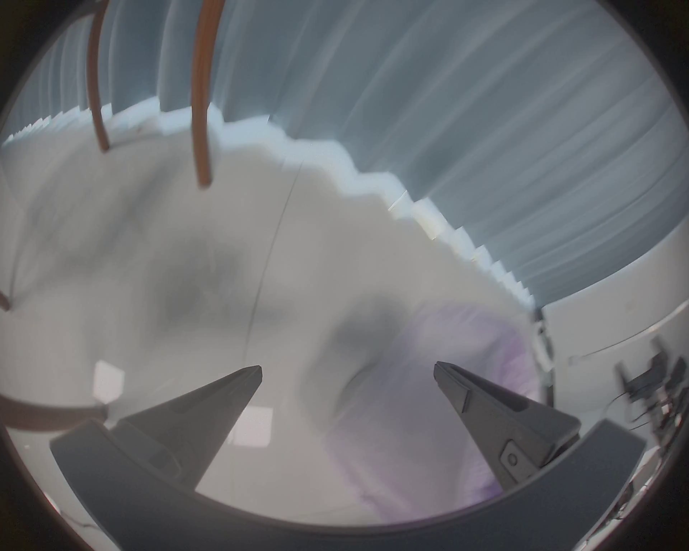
| the point at (314, 268) distance from viewpoint | 34.8 centimetres. |
| measured depth of the point at (259, 114) | 36.4 centimetres. |
| the point at (258, 343) depth from viewpoint | 25.4 centimetres. |
| measured depth of the point at (275, 435) | 20.8 centimetres. |
| depth of the point at (266, 369) | 24.6 centimetres. |
| Euclidean distance the point at (275, 435) to the point at (266, 369) | 10.1 centimetres. |
| estimated 3D distance, the point at (482, 220) to the point at (258, 343) | 79.2 centimetres. |
